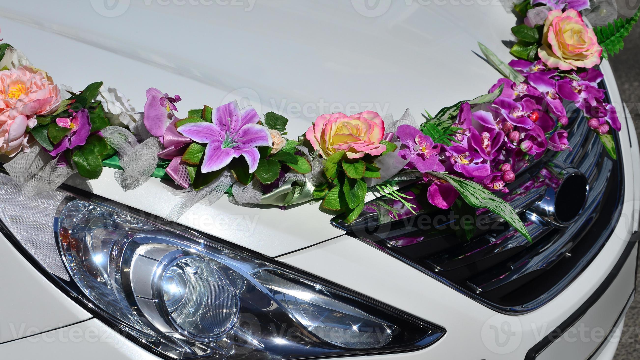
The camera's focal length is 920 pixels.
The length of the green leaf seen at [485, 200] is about 0.2 meters.
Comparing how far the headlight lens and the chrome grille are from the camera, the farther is the chrome grille.
